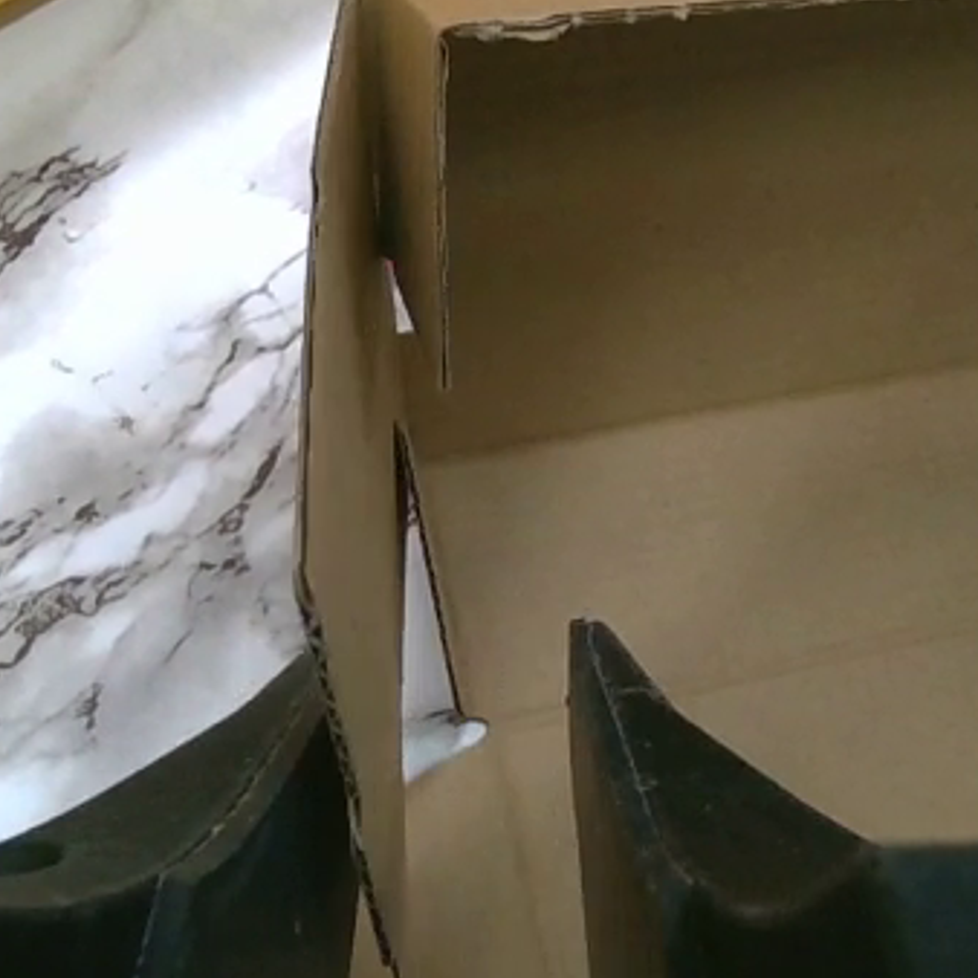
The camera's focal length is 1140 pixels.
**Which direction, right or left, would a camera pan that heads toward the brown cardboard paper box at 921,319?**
right

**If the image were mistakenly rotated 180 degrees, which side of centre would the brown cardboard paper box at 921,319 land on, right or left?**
left

